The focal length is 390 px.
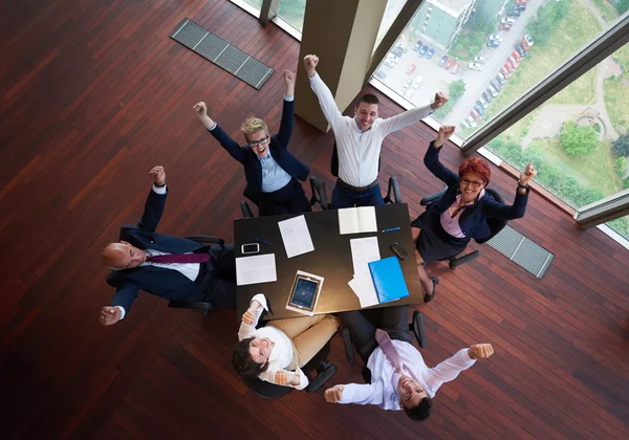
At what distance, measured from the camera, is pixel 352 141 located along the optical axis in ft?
9.68

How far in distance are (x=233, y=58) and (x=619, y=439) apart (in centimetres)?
513

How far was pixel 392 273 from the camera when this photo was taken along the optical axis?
2.56m

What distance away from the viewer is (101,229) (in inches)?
146

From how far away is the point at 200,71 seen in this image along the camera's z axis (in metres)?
4.29

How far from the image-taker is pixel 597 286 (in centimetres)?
371

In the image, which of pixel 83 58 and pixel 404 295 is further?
pixel 83 58

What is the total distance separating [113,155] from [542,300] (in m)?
4.41

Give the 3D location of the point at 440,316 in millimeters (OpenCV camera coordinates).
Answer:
(1144, 878, 3527)

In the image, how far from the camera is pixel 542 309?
3.60 meters

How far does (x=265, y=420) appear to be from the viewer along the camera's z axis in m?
3.19

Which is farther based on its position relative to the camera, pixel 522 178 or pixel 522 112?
pixel 522 112

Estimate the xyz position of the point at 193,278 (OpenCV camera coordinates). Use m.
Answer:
(-0.85, 0.41, 2.73)

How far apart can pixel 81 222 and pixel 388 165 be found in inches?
121

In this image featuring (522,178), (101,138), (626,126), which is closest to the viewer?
(522,178)

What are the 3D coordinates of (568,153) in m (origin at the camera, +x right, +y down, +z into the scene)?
(2.29, -0.60, 3.50)

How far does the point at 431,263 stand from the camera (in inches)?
144

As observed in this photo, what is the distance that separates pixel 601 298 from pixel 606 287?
0.42 feet

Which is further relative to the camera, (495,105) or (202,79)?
(202,79)

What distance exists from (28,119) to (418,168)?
13.4 ft

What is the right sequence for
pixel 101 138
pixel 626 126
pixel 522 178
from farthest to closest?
pixel 101 138
pixel 626 126
pixel 522 178

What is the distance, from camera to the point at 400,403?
228cm

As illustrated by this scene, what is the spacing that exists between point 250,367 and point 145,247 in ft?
3.53
